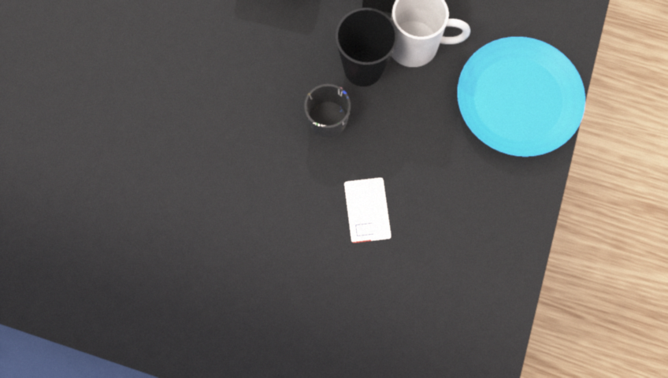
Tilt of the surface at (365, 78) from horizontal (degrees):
83
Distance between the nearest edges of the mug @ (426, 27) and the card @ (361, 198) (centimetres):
17.3
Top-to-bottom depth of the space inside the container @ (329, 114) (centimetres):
5.0
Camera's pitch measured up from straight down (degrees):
13
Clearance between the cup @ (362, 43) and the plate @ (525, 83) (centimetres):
10.6
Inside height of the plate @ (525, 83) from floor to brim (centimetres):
1.4
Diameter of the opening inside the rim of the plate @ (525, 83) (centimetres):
17.7
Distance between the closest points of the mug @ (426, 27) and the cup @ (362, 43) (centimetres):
0.7
